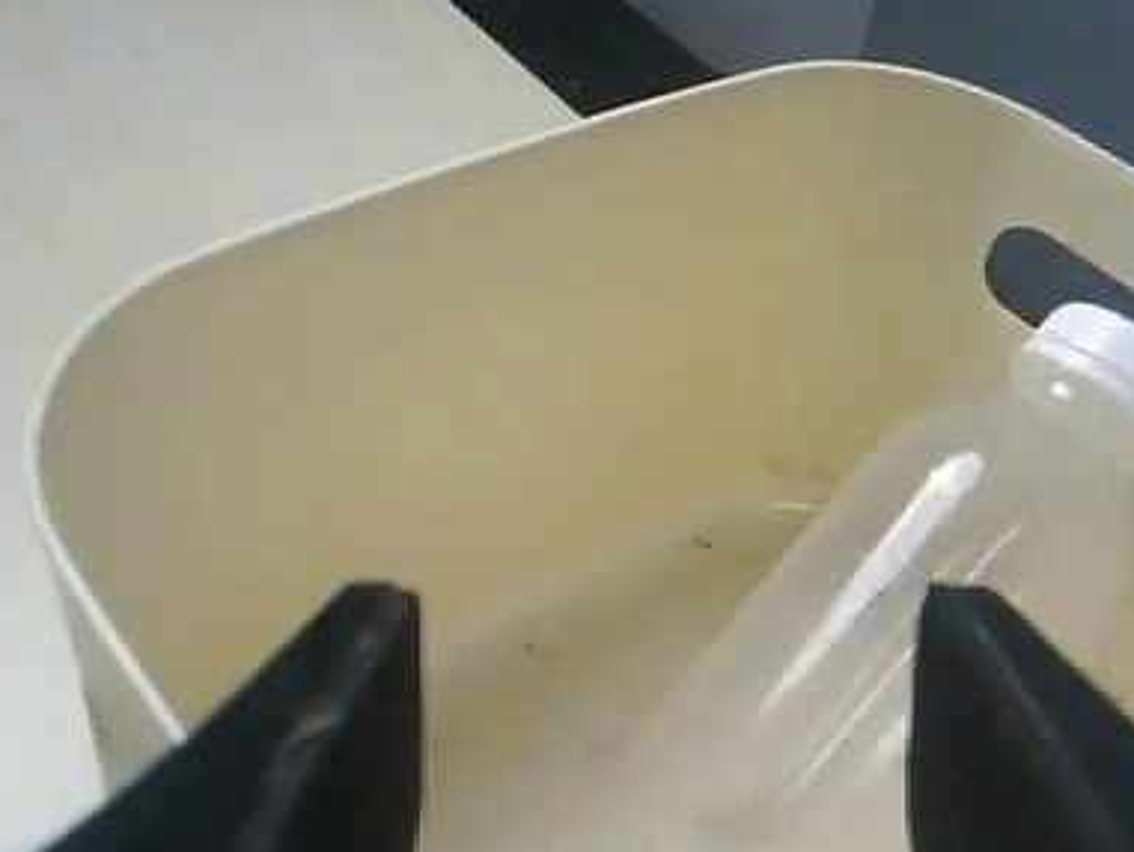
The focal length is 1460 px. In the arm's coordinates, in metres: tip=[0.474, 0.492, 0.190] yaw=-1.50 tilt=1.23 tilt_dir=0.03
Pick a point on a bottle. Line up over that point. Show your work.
Bottle: at (763, 767)
Spot straight below the gripper: below the image
Error right in the image ≈ 0.050 m
Error up in the image ≈ 0.121 m
Image right, in the arm's axes = (cos(yaw), sin(yaw)) = (cos(-1.50), sin(-1.50)) = (0.071, -0.997)
Image up, in the arm's axes = (-sin(yaw), cos(yaw)) = (0.997, 0.071)
Move = error right × image right + error up × image up = 0.050 × (0.071, -0.997) + 0.121 × (0.997, 0.071) = (0.124, -0.041) m
Goal = tip + move = (0.474, 0.492) + (0.124, -0.041) = (0.598, 0.451) m
Distance to move = √(0.124² + (-0.041)²) = 0.131 m
Lined up before the move (within 0.02 m)? 0.131 ≥ 0.02, so no
